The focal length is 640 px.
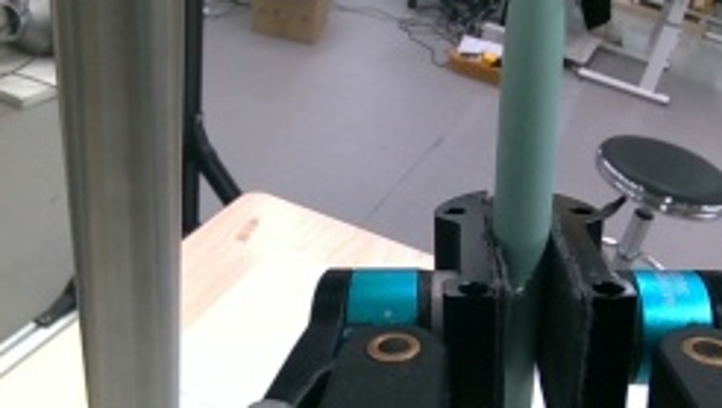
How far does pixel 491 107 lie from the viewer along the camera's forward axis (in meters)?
2.707

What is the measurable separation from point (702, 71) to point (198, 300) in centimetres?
408.9

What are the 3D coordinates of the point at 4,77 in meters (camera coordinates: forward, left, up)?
(2.200, 1.119, 0.400)

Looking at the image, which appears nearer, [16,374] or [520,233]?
[520,233]

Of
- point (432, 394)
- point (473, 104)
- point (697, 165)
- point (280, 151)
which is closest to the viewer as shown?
point (432, 394)

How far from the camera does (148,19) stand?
0.101 meters

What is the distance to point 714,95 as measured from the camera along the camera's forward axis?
3489 mm

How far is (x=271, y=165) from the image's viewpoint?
6.732 feet

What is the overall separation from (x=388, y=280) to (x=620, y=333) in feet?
0.104

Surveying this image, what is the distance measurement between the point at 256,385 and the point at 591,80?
3.163 meters

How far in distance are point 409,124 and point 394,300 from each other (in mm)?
2380

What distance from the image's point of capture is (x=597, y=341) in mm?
77

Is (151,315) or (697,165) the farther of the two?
(697,165)

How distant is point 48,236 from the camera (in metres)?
1.660

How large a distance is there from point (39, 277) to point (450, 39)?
244.7 centimetres

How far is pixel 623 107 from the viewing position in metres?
3.039

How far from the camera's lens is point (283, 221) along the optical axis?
710 mm

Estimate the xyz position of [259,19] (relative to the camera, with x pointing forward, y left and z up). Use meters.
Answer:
(2.989, 0.444, 0.836)

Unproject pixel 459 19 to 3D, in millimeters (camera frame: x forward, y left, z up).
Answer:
(3548, -559, 1036)

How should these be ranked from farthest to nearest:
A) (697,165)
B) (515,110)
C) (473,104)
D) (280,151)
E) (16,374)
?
(473,104)
(280,151)
(697,165)
(16,374)
(515,110)

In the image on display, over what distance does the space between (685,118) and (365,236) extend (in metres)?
2.910

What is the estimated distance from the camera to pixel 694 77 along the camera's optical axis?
370.1 cm

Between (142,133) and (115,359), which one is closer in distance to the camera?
(142,133)
